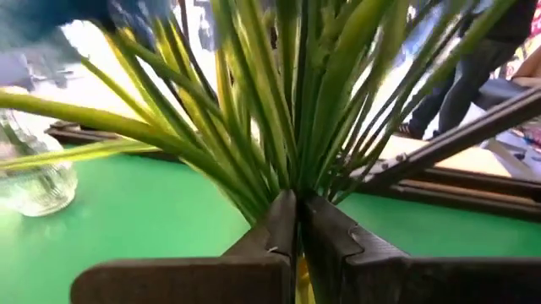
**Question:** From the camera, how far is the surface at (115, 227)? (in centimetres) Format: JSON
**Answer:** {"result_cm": 29.9}

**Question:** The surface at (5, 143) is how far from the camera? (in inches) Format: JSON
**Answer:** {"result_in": 10.6}

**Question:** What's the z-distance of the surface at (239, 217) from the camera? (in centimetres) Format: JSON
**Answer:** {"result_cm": 32.0}

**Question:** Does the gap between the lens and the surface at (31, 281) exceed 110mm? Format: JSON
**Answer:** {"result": true}

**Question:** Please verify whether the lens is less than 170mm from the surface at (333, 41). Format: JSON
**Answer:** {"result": true}

